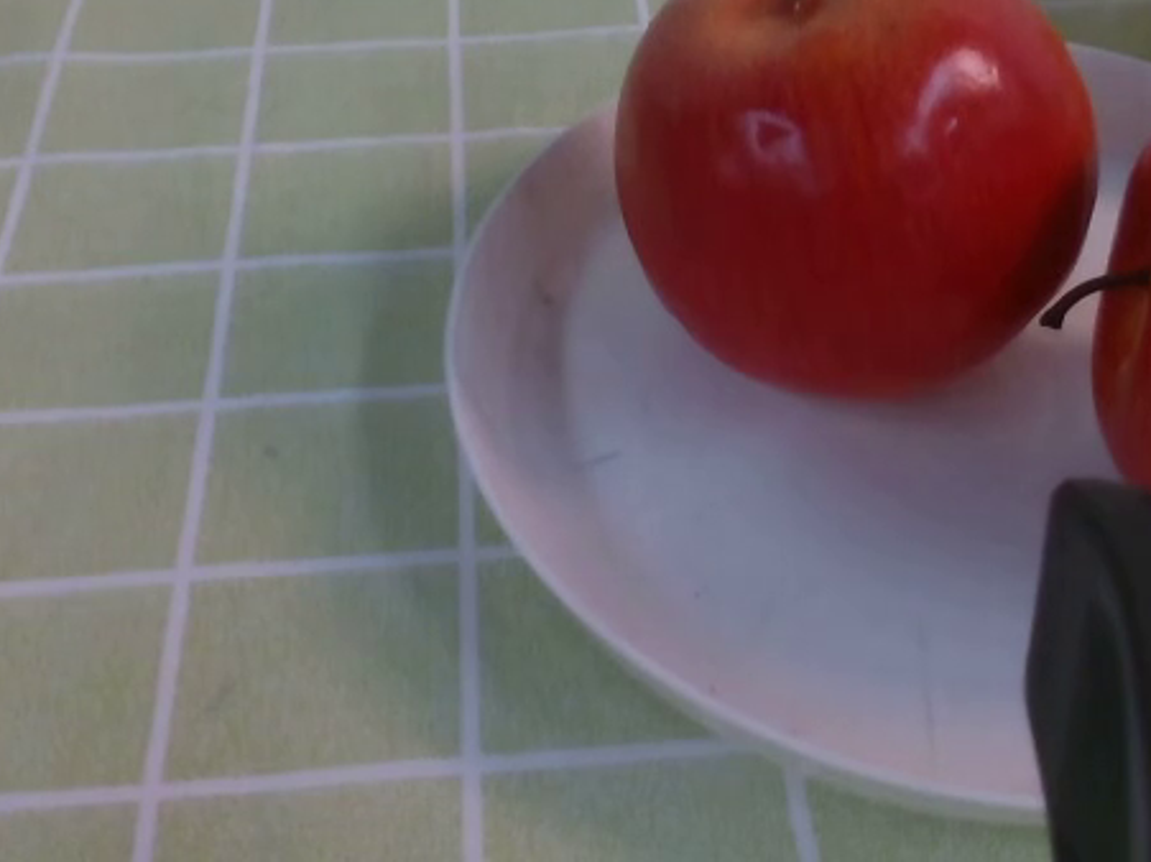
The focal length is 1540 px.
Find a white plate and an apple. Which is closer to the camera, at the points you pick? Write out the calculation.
White plate: at (805, 567), depth: about 25.5 cm
Apple: at (856, 136), depth: about 22.7 cm
Comparison: 22.7 < 25.5
Closer: apple
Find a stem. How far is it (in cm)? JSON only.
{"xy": [1139, 276], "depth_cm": 22.7}
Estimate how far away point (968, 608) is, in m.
0.248
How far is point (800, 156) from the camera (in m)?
0.229
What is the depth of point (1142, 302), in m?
0.227
